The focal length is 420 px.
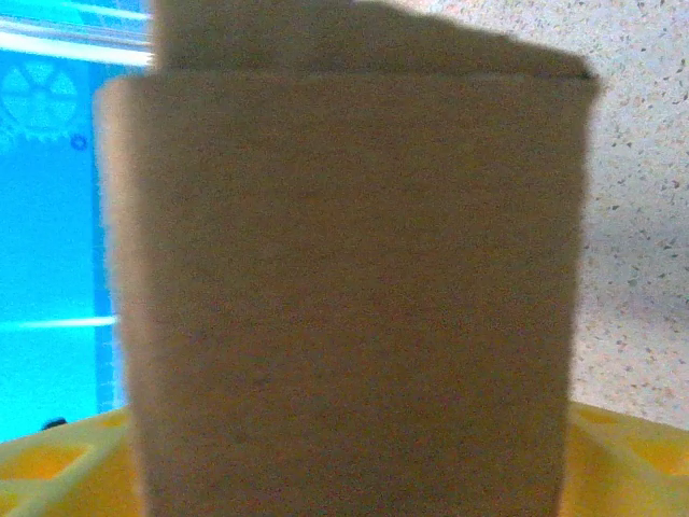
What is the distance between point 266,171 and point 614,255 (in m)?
0.223

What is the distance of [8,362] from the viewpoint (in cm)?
66.1

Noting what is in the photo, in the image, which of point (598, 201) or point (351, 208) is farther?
point (598, 201)

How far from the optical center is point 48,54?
713mm

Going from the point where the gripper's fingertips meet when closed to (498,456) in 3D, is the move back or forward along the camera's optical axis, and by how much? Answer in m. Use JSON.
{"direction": "back", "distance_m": 0.032}

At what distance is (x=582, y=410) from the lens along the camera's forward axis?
0.269 feet

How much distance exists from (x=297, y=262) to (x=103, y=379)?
843 mm

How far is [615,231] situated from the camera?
0.704ft

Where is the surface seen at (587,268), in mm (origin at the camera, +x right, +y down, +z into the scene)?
(133, 3, 231)

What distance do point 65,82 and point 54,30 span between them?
0.086m

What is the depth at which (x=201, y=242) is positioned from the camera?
49 millimetres

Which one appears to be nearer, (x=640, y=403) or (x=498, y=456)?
(x=498, y=456)

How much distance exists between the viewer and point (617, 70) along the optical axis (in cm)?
21.3

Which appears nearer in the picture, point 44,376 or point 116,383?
point 44,376

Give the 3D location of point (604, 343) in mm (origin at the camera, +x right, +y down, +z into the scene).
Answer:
(137, 42, 221)

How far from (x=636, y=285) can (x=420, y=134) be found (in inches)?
8.11

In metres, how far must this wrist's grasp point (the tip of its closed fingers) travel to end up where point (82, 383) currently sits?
0.798

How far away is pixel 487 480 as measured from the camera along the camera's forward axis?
6.2 cm

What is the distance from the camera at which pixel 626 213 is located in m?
0.209

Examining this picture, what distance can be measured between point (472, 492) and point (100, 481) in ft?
0.191

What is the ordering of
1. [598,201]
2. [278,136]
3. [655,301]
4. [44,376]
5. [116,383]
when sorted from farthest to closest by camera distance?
[116,383]
[44,376]
[598,201]
[655,301]
[278,136]

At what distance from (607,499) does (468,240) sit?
5.0 cm

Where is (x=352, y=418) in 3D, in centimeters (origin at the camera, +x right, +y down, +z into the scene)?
(0.1, 2.1, 5.6)

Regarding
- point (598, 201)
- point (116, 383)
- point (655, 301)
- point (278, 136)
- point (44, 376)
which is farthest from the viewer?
point (116, 383)

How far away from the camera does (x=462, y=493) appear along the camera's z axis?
0.062 m

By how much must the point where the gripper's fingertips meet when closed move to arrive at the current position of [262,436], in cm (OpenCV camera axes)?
(-1.2, -1.2, -3.8)

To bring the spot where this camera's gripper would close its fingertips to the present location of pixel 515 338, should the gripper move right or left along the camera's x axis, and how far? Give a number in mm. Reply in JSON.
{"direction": "right", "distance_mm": 21}
